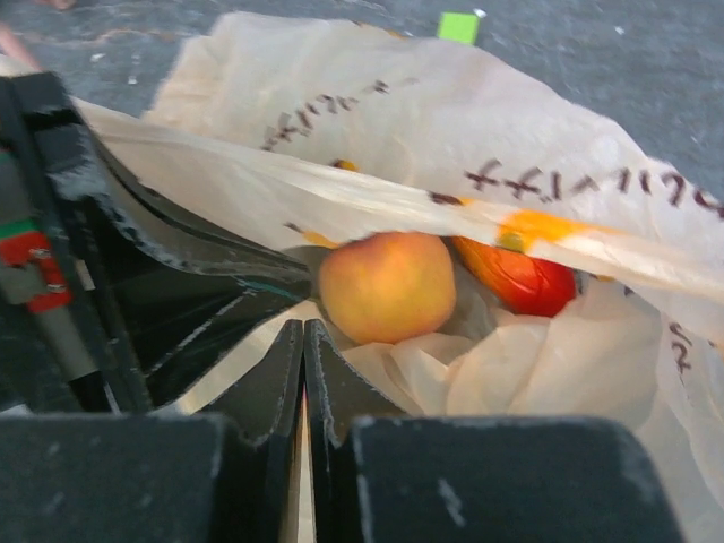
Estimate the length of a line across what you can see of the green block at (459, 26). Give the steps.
Actual span: about 2.7 cm
Opposite edges: (439, 22), (477, 30)
Span in pixels = sqrt((477 - 439)^2 + (30 - 22)^2) = 39 px
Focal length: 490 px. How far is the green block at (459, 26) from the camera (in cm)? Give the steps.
Distance = focal length * actual span / span in pixels = 490 * 2.7 / 39 = 33.9 cm
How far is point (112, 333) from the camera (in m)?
0.120
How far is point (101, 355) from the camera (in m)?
0.117
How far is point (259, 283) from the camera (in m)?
0.173
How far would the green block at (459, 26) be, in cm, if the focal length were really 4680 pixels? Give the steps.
Distance = focal length * actual span / span in pixels = 4680 * 2.7 / 39 = 324.0 cm
